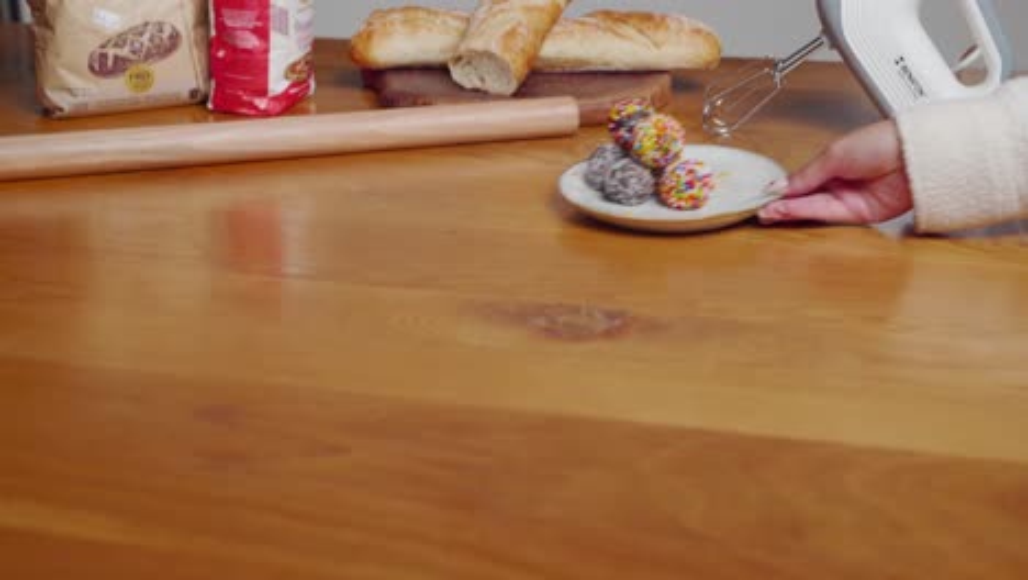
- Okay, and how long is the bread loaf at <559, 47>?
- I make the bread loaf at <559, 47> about 0.35 meters.
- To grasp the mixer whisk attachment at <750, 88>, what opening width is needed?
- Roughly 0.04 meters.
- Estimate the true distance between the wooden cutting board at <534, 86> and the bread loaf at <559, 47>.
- Around 0.05 meters, point to point.
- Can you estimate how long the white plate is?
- Around 0.18 meters, longest side.
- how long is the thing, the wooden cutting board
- My estimate is 0.29 meters.
